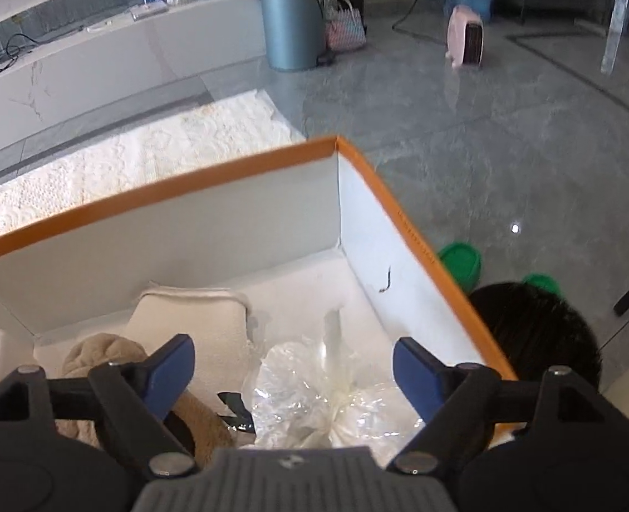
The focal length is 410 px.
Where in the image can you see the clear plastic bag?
(330, 404)

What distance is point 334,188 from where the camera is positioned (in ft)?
0.955

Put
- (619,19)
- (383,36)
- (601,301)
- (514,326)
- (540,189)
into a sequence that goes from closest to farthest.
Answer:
(514,326), (601,301), (540,189), (383,36), (619,19)

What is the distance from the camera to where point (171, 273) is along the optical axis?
292 millimetres

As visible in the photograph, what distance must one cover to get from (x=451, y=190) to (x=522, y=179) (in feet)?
0.803

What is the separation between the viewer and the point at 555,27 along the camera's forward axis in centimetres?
206.0

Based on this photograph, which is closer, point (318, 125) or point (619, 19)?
point (318, 125)

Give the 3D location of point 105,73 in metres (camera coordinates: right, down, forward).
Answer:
(-0.810, -0.710, 1.364)

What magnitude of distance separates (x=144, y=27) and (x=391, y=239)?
60.64 inches

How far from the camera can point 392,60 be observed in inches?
62.40

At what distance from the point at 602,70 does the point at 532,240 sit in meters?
1.534

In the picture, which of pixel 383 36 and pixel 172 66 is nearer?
pixel 172 66

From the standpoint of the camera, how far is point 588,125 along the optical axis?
50.84 inches

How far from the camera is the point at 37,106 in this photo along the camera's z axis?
4.267ft

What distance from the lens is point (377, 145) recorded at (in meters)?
1.191

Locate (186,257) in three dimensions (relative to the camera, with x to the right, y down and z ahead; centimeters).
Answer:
(-9.1, 0.1, 28.7)

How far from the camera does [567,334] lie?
0.502 m

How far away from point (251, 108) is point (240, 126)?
1.75 inches
